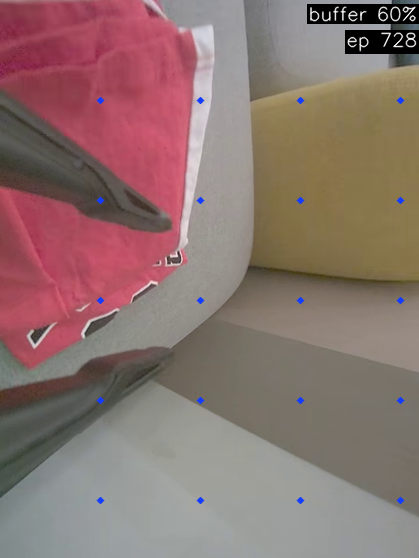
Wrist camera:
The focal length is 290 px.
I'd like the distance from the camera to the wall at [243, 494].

around 427 millimetres

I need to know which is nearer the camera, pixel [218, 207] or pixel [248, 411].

pixel [218, 207]

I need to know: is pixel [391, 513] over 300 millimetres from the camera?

yes

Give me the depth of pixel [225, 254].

around 404 millimetres

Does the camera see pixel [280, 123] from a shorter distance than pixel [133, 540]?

no

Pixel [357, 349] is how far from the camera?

around 362 millimetres

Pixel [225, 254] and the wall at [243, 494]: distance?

around 363 millimetres

